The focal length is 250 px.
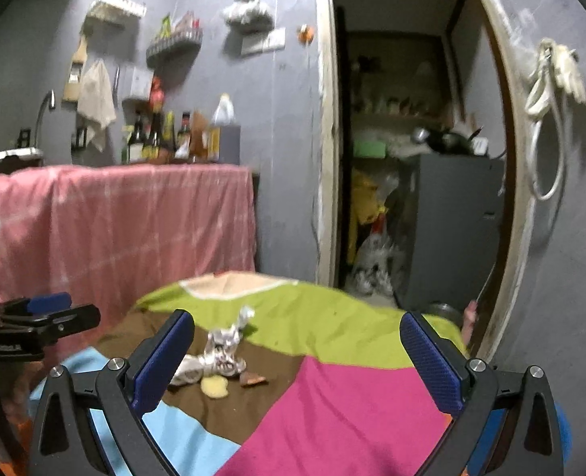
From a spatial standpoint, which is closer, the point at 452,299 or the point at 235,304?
the point at 235,304

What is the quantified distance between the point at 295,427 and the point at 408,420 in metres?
0.105

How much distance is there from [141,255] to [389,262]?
153.5 cm

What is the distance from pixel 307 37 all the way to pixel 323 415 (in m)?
0.959

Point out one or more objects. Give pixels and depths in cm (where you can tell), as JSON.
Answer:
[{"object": "wrappers", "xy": [212, 360], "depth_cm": 22.6}, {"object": "grey cabinet", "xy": [453, 229], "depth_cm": 96.8}, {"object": "open doorway", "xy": [409, 153]}]

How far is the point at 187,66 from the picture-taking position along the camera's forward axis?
2.624 feet

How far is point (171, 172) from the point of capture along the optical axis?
1.419ft

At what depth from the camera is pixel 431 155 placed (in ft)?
3.037

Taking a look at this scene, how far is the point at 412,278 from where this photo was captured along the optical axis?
1073mm

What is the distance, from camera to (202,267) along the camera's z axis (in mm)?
542

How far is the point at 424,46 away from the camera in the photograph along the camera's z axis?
1.419 meters

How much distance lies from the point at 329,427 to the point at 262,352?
136 millimetres

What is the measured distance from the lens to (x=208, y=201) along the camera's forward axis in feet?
1.804

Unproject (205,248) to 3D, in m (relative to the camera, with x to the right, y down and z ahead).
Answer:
(-0.204, 0.025, 0.551)

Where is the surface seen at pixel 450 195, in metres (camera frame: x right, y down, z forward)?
(0.710, -0.195, 0.943)

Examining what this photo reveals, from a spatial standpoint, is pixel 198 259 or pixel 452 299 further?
pixel 452 299

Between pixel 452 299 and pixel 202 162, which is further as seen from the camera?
pixel 452 299

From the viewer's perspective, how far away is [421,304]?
1083mm
